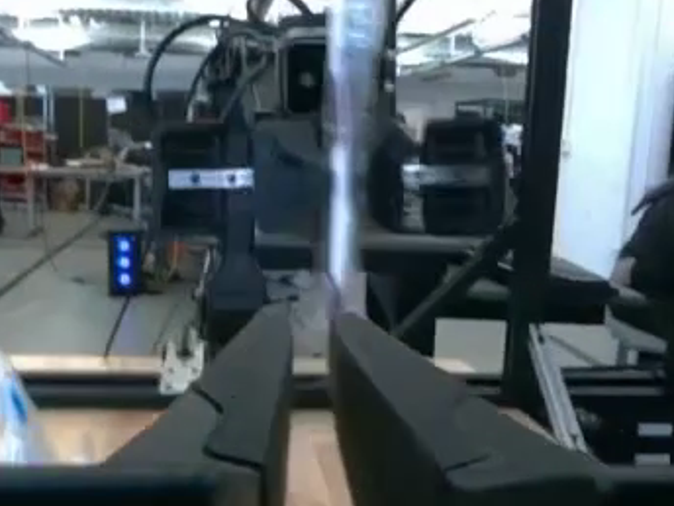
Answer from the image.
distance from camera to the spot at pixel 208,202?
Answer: 33.6 cm
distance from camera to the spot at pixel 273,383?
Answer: 7.8 cm
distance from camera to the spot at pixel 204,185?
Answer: 33.2 cm
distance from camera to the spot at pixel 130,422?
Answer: 67.4 cm
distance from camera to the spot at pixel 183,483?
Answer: 3.5 cm
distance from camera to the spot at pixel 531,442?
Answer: 6.7 cm
